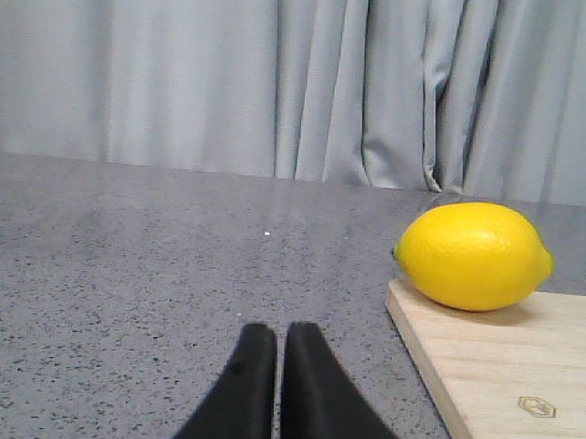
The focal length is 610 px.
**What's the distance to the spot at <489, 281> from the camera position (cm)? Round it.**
Relative to the camera, the spot at <489, 281> sits at a depth of 36 centimetres.

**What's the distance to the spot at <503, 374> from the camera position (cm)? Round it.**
Relative to the camera, the spot at <503, 374> sits at a depth of 32 centimetres.

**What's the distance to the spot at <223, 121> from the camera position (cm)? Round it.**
Relative to the camera, the spot at <223, 121> sits at a depth of 70 centimetres.

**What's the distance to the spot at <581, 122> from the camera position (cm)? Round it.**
Relative to the camera, the spot at <581, 122> sits at a depth of 78 centimetres.

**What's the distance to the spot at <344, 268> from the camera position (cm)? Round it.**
Relative to the camera, the spot at <344, 268> sits at a depth of 48 centimetres.

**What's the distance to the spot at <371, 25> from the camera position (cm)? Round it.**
Relative to the camera, the spot at <371, 25> sits at a depth of 69 centimetres.

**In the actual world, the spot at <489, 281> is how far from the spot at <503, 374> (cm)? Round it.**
Measured in 3D, the distance from the spot at <489, 281> to the spot at <503, 374> is 6 centimetres.

